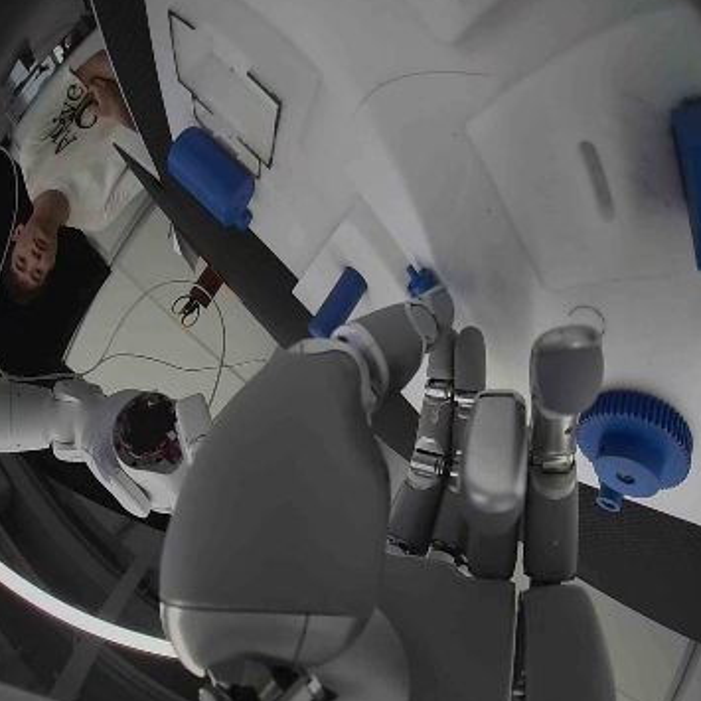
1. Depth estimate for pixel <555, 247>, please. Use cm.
6.7 centimeters from the camera.
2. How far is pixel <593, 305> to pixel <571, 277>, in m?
Estimated: 0.018 meters.
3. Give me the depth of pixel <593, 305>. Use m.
Somewhere near 0.072 meters.
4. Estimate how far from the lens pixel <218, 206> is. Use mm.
Close to 161 millimeters.
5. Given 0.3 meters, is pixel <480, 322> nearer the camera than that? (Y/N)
Y
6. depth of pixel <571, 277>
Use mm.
Pixel <571, 277> sits about 68 millimeters away.
